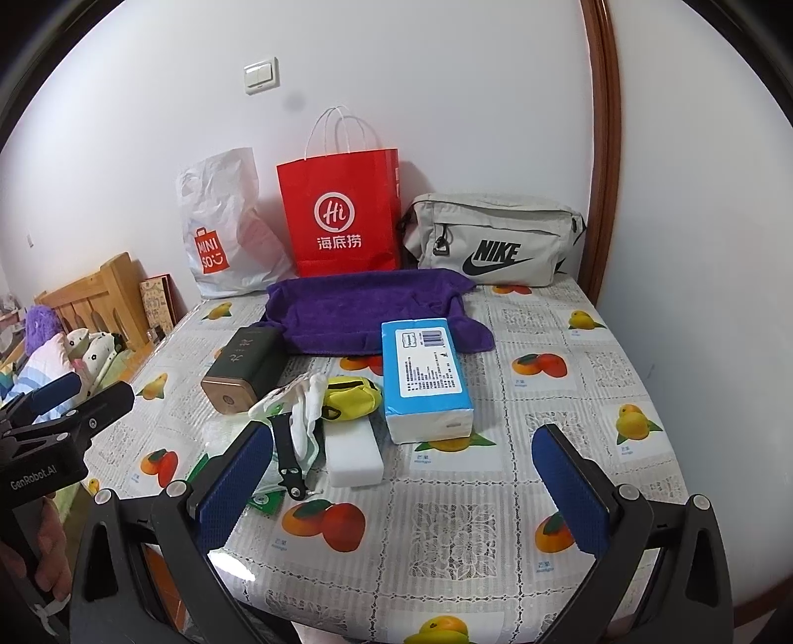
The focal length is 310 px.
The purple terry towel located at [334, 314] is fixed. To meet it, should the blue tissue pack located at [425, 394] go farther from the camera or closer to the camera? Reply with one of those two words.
farther
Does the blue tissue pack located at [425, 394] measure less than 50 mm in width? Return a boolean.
False
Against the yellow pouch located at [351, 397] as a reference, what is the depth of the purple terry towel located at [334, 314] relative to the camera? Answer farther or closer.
farther
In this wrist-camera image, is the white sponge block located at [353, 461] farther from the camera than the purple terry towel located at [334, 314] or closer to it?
closer
